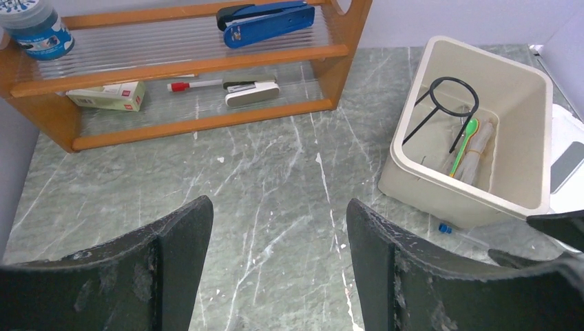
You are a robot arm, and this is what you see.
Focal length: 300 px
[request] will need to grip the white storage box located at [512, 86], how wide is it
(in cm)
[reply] 21.6 centimetres.
